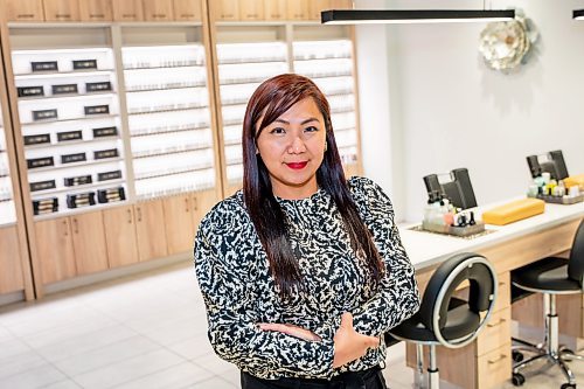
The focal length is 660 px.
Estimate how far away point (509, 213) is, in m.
3.888
